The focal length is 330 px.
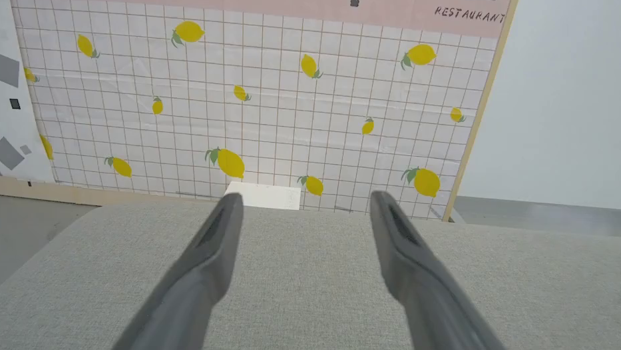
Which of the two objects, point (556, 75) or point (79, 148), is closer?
point (79, 148)

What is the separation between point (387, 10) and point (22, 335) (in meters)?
0.885

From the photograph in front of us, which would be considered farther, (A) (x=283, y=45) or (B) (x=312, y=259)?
(A) (x=283, y=45)

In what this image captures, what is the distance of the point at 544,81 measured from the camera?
1.058 metres

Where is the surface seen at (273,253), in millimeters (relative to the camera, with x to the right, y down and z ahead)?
(-45, 93, 381)

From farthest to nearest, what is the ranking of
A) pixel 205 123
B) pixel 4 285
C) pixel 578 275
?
pixel 205 123
pixel 578 275
pixel 4 285

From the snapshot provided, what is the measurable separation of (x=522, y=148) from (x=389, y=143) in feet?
1.809

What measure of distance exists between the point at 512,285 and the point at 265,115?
70.9cm

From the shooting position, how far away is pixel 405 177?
39.09 inches

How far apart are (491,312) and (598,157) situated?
120.8 centimetres

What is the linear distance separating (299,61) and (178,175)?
1.664 feet

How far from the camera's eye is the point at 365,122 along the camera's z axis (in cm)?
91.9

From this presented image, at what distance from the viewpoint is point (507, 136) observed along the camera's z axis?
113.4 cm

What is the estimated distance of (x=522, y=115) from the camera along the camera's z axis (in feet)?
3.622

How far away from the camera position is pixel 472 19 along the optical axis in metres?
0.814

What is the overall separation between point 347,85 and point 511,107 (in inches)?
23.62

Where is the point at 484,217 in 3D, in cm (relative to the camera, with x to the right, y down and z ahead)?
(63.1, 15.2, 120.7)

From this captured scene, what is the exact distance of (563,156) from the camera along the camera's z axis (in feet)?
3.838

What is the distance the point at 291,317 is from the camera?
30.0 centimetres

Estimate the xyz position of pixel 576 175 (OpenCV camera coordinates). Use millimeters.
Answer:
(964, 0, 1203)

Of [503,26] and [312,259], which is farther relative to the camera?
[503,26]

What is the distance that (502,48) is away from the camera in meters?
0.843

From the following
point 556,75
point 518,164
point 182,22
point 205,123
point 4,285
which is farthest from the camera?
point 518,164
